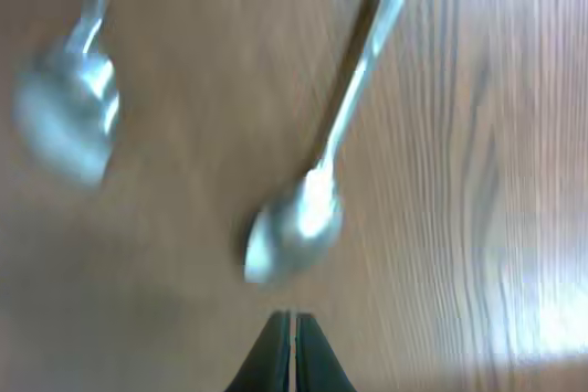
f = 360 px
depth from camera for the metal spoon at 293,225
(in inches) 6.8 inches.
